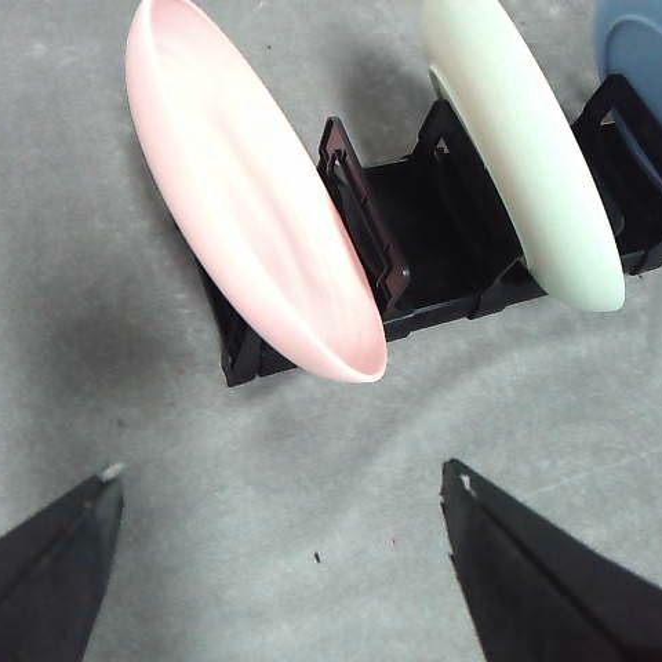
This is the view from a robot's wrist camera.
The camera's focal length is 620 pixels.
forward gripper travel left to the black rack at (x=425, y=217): 11.9in
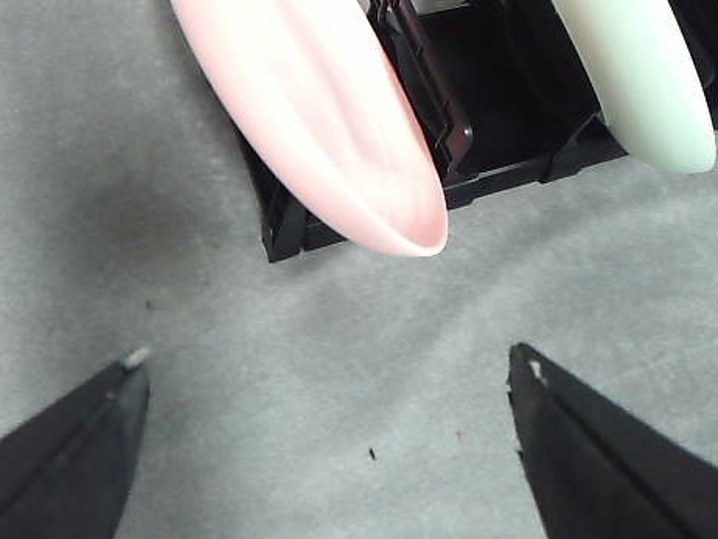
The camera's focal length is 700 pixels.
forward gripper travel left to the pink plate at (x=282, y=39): 8.5in
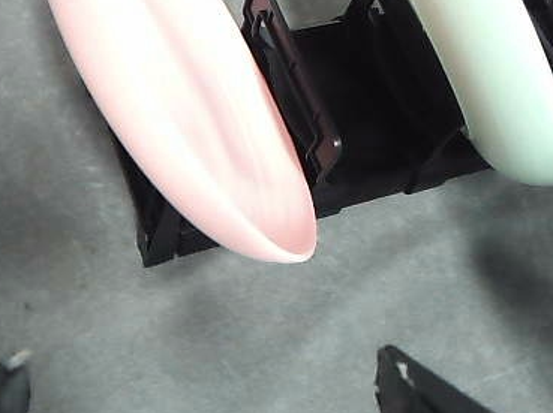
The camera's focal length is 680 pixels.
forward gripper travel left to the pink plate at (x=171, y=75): 8.2in
